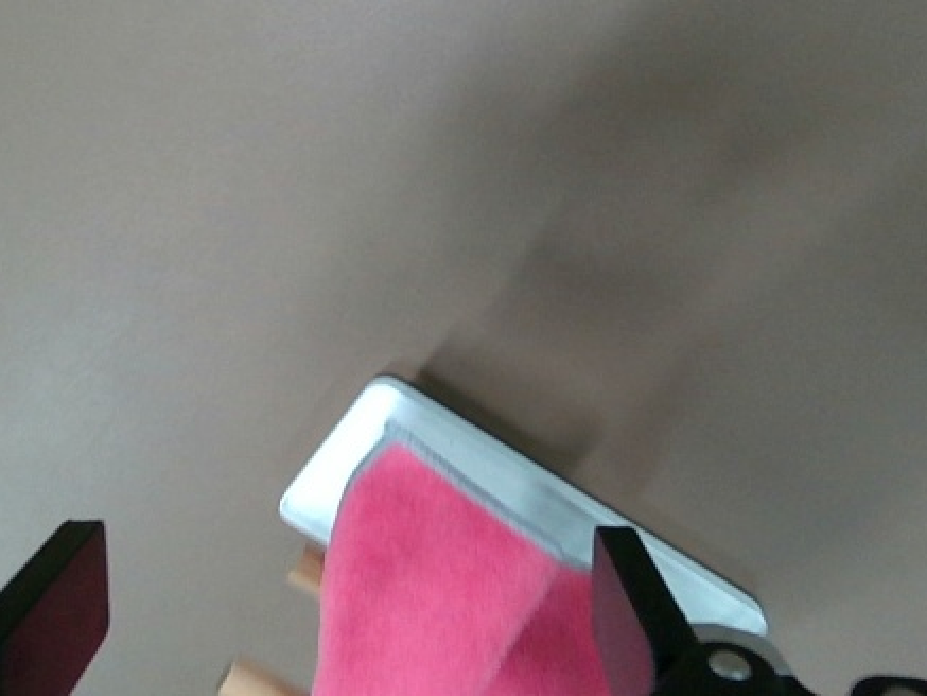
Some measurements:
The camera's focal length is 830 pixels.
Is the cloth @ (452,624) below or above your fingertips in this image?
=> The cloth @ (452,624) appears below the fingertips in the image.
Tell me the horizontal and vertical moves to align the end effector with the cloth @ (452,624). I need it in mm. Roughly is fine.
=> Jog 27 mm right and 91 mm down.
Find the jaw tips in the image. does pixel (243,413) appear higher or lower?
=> Pixel (243,413) is higher in the image.
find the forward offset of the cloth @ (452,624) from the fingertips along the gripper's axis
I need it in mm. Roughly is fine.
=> About 123 mm along the axis.
